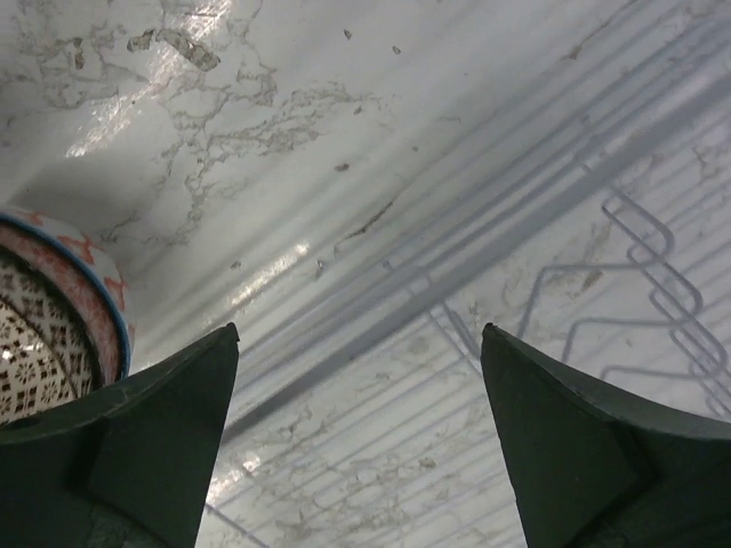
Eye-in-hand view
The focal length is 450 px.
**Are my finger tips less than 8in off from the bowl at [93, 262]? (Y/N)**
Y

